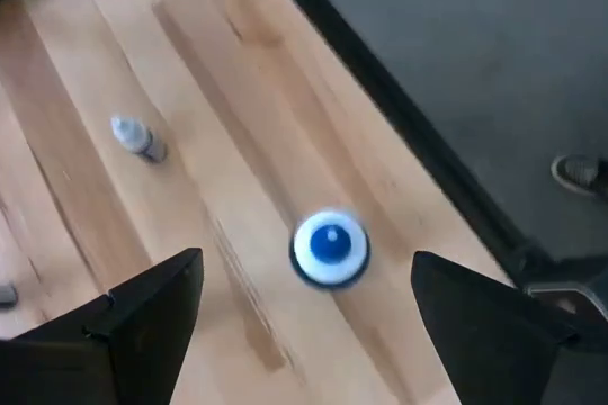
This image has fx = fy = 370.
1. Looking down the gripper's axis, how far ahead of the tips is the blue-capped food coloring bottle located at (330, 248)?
2.2 cm along the approach axis.
